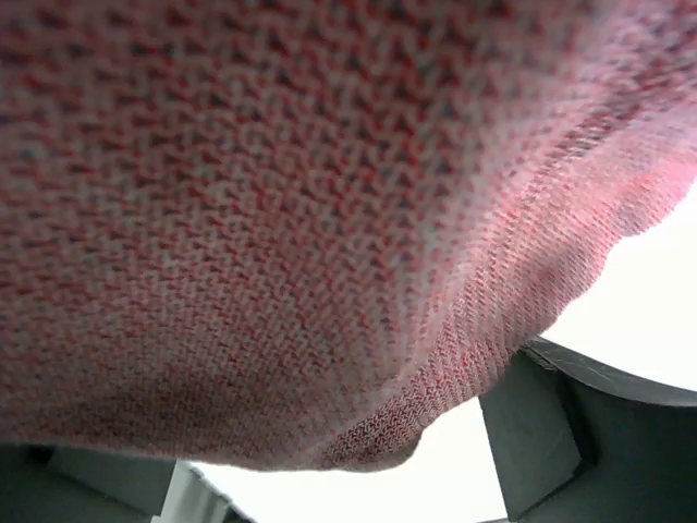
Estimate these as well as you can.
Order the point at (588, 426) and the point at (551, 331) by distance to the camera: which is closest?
the point at (588, 426)

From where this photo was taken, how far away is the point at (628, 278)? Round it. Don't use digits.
fourteen centimetres

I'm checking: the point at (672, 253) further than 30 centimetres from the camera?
nope

